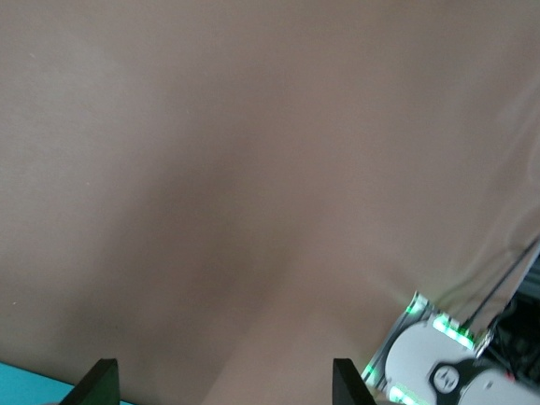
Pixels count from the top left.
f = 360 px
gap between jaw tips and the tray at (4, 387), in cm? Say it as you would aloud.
thirty-six centimetres
